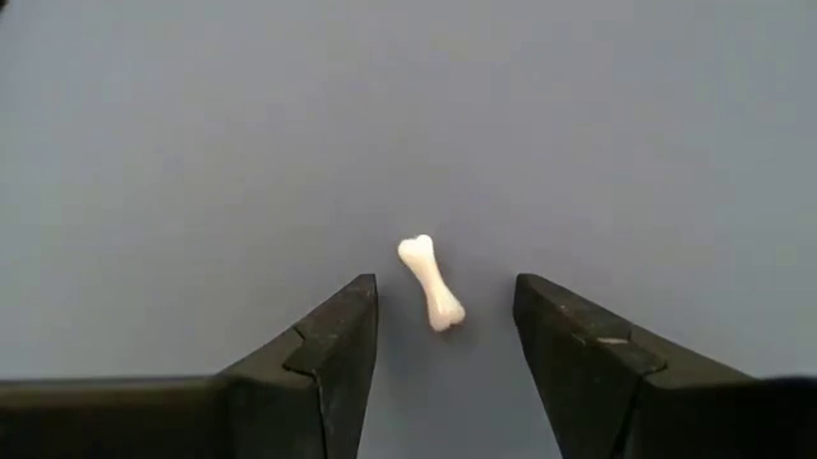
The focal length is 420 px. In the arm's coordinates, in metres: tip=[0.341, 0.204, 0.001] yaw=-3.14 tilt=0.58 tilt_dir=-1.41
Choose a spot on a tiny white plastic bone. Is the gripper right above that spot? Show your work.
Tiny white plastic bone: pixel (429, 283)
Going straight down, the gripper lands at: (447, 297)
Error right in the picture ≈ -0.005 m
Error up in the picture ≈ 0.003 m
Picture right, in the arm's axes = (cos(yaw), sin(yaw)) = (cos(-3.14), sin(-3.14)) = (-1.000, -0.002)
Picture up, in the arm's axes = (-sin(yaw), cos(yaw)) = (0.002, -1.000)
Move = error right · picture right + error up · picture up = -0.005 · (-1.000, -0.002) + 0.003 · (0.002, -1.000) = (0.005, -0.003) m
New position = tip + move = (0.341, 0.204) + (0.005, -0.003) = (0.346, 0.201) m
Length of the move = √(0.005² + (-0.003)²) = 0.006 m
Lined up (within 0.02 m)? 0.006 < 0.02, so yes
